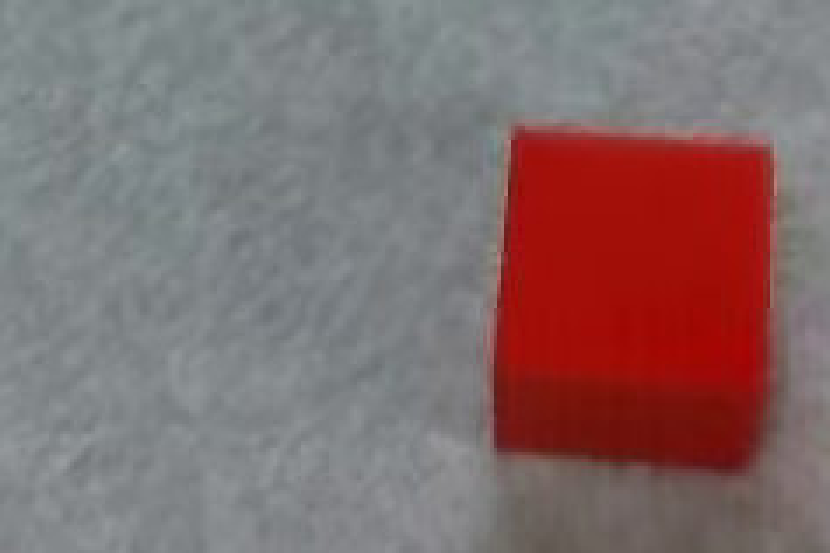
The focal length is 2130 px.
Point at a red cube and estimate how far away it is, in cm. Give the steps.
Location: (632, 292)
Endpoints: (500, 288), (773, 307)
Span in pixels = √((773 − 500)² + (307 − 288)²) = 274 px
True span ≈ 3.8 cm
Depth = focal length × true span ÷ span in pixels = 2130 × 3.8 ÷ 274 = 29.5 cm
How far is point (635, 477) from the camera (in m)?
0.330
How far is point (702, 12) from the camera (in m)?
0.366
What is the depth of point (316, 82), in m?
0.363
